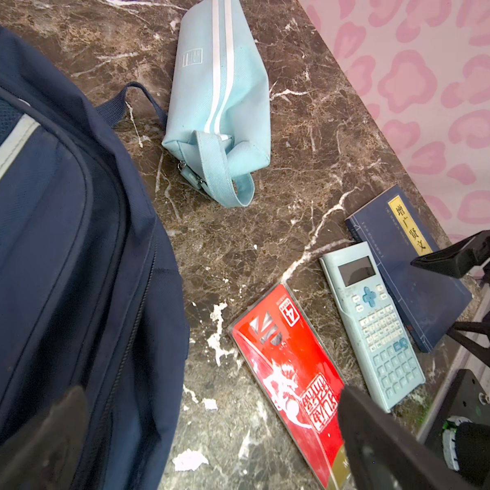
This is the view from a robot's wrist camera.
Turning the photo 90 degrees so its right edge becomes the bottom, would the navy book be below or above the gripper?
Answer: Below.
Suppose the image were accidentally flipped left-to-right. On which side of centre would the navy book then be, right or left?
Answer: Left.
